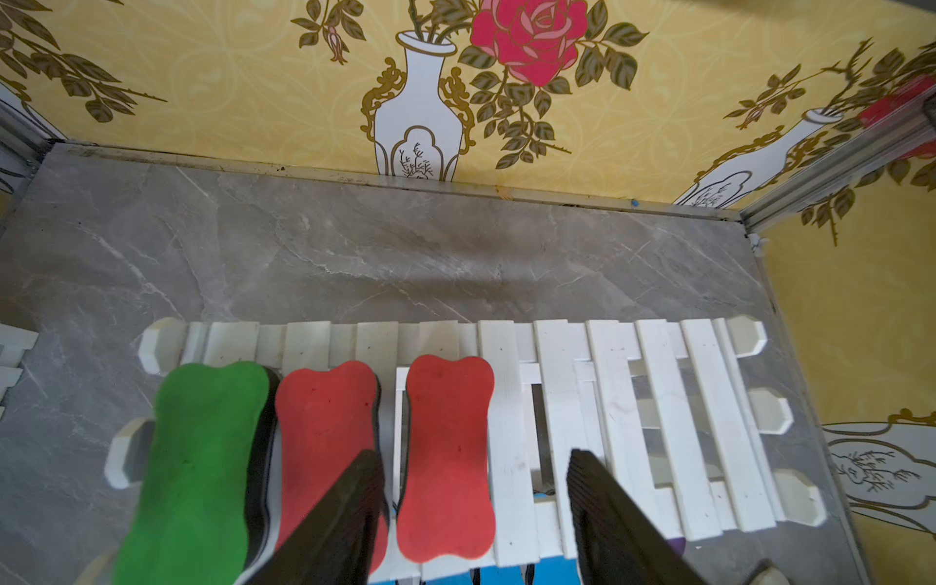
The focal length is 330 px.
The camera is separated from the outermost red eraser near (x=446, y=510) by 123 millimetres.
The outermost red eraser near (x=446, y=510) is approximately 32 millimetres in width.
